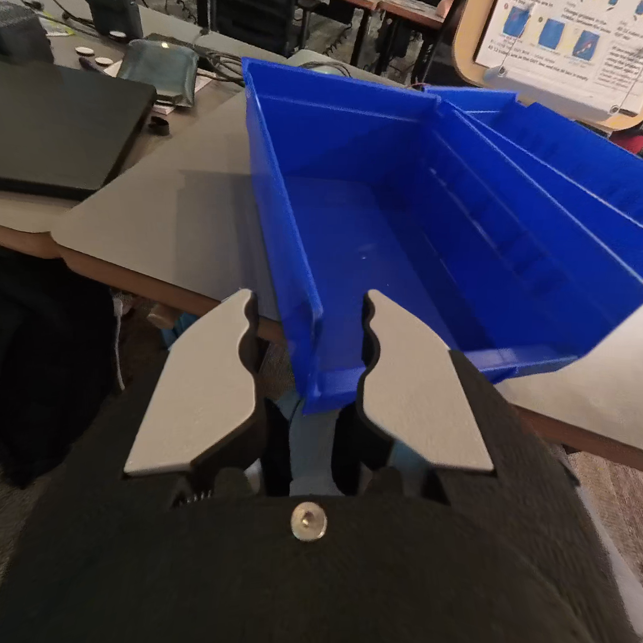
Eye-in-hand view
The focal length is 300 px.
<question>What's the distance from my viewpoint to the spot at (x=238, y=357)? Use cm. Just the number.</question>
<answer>8.8</answer>
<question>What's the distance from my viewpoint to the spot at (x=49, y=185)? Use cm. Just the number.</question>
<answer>27.2</answer>
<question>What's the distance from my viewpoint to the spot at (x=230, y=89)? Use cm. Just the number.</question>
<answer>52.6</answer>
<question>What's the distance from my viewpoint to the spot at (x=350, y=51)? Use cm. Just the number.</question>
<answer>296.9</answer>
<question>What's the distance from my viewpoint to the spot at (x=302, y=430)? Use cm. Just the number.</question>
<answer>29.6</answer>
